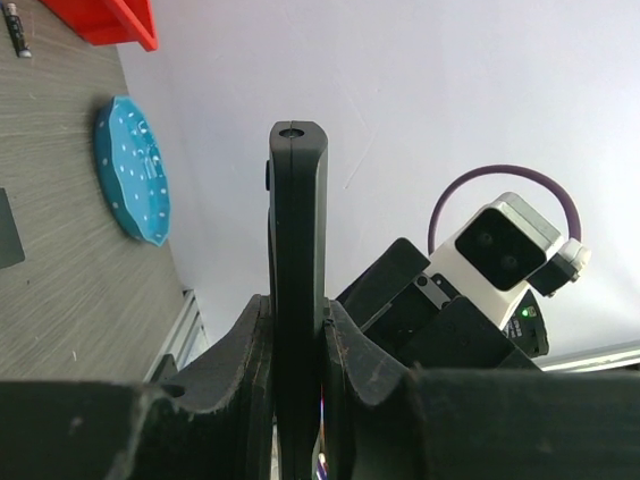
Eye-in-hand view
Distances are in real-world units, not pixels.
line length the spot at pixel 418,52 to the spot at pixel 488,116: 6.3 inches.
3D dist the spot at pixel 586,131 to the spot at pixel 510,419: 35.2 inches.
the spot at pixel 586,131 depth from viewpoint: 30.7 inches.
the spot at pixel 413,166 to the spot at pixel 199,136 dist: 14.2 inches.
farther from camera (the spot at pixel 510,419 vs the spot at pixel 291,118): The spot at pixel 291,118.
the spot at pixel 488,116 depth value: 29.9 inches.
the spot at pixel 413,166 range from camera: 30.4 inches.
